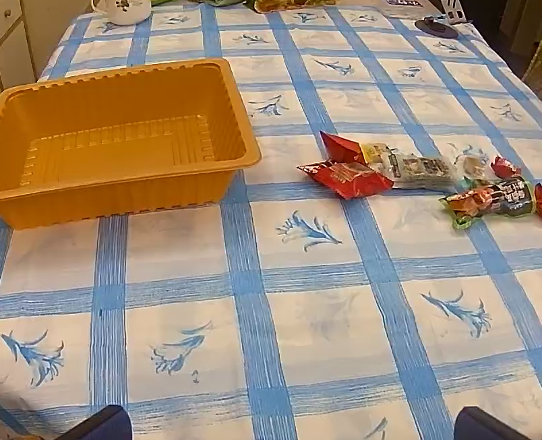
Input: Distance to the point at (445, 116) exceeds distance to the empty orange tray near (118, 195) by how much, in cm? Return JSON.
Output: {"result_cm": 20.4}
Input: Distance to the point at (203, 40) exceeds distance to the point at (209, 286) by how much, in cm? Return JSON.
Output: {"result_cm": 36.3}
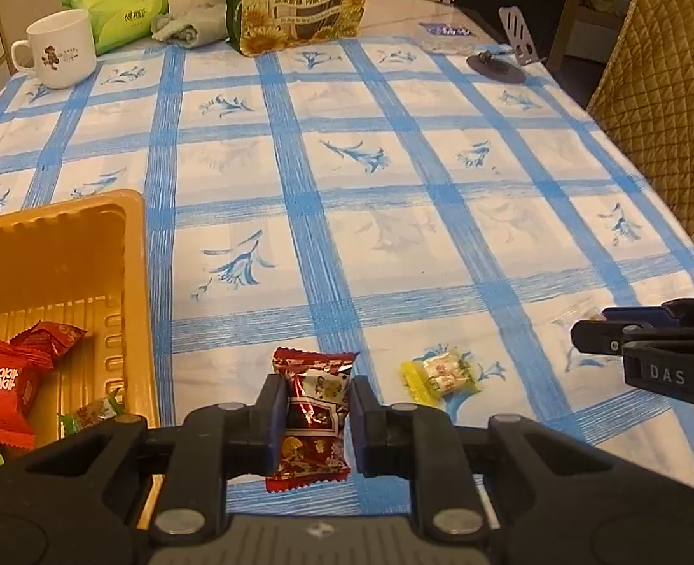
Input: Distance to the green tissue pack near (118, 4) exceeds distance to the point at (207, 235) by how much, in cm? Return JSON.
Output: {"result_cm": 17.7}
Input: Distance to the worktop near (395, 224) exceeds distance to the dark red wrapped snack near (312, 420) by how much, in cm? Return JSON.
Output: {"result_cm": 22.5}
